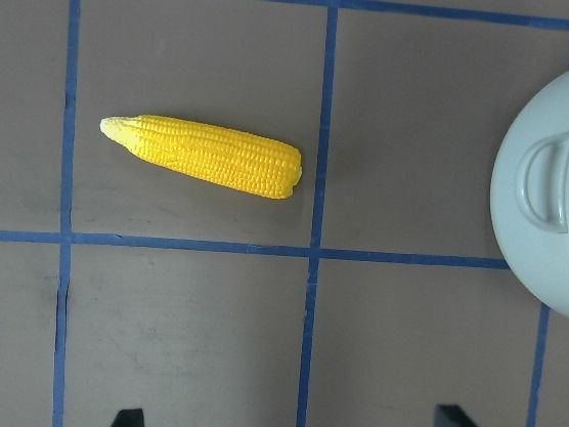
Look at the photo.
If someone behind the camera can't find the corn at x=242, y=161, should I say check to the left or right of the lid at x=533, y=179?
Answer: left
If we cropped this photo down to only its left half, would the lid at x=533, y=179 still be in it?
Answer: no
